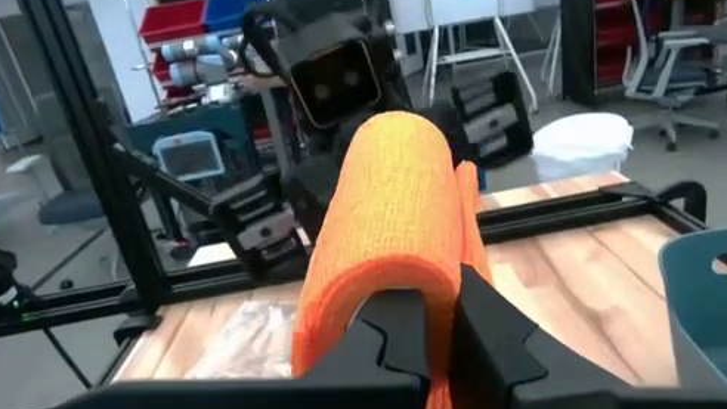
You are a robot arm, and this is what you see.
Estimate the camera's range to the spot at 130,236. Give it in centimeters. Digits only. 65.9
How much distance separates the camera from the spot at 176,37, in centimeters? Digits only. 341.2
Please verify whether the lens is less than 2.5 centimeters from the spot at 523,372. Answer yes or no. No
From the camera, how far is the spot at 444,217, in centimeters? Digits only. 10.3
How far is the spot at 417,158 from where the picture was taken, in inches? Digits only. 4.9
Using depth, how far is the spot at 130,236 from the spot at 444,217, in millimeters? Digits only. 647
